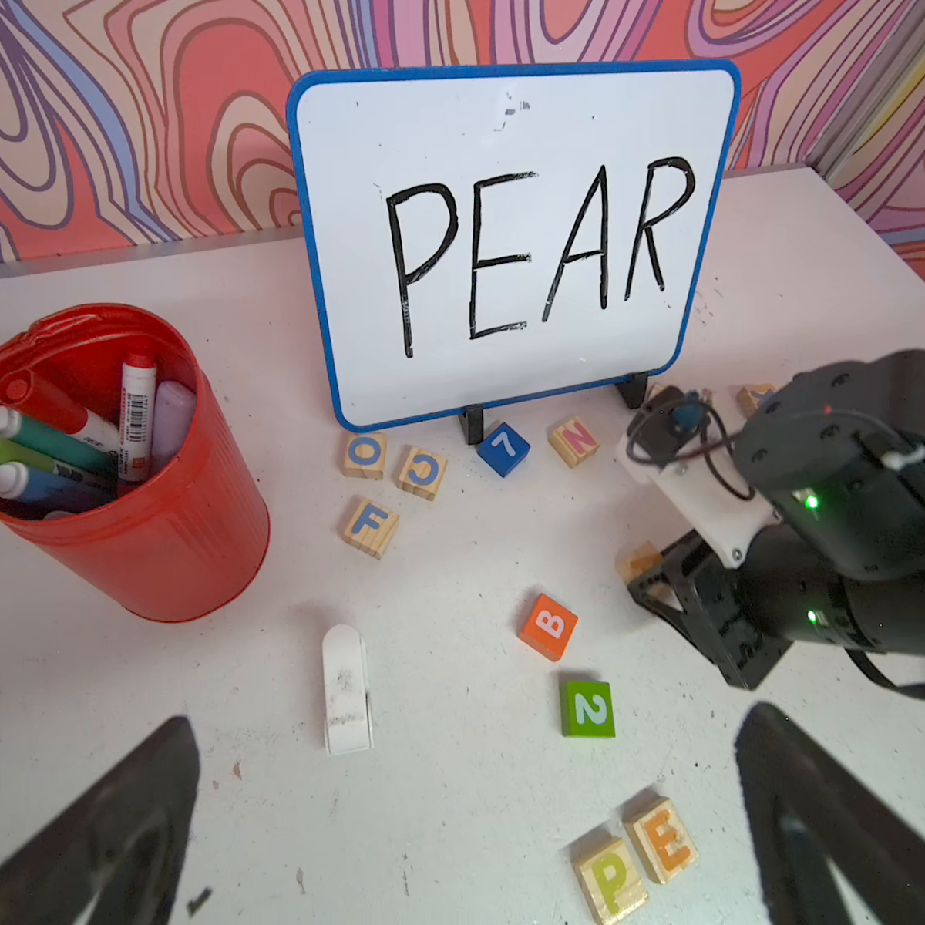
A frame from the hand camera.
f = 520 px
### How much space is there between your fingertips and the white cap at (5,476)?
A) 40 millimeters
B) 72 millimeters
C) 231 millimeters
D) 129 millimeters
C)

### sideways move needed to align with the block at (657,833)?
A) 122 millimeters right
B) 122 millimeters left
A)

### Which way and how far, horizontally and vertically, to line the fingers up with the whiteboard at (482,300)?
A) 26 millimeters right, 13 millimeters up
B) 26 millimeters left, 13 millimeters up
A)

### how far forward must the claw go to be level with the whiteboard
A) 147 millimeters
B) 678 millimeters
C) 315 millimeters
C)

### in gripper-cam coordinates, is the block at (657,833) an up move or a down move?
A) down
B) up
A)

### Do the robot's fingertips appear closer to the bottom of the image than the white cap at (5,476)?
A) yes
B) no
A)

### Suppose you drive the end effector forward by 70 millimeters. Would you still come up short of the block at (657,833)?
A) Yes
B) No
A)

